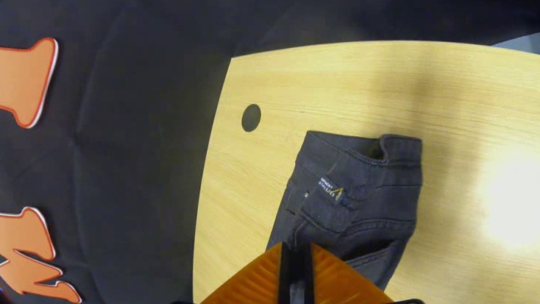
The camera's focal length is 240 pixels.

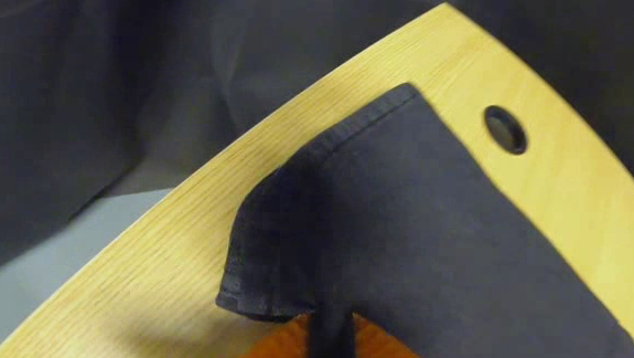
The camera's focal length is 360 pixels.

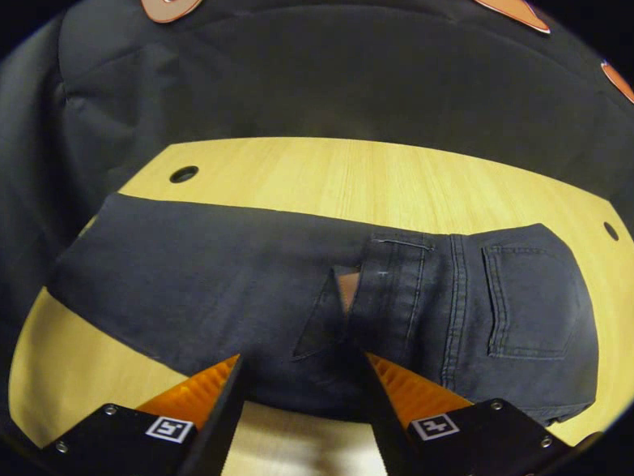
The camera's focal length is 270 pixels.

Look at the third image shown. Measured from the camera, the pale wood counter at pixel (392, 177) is 0.395 m away.
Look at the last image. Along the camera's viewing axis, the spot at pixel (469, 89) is 0.319 m out.
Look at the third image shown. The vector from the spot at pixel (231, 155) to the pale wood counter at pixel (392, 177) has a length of 0.318 m.
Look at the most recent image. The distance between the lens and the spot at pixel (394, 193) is 0.367 m.
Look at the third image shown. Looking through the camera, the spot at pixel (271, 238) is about 0.281 m away.
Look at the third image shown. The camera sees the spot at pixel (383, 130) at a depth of 0.456 m.
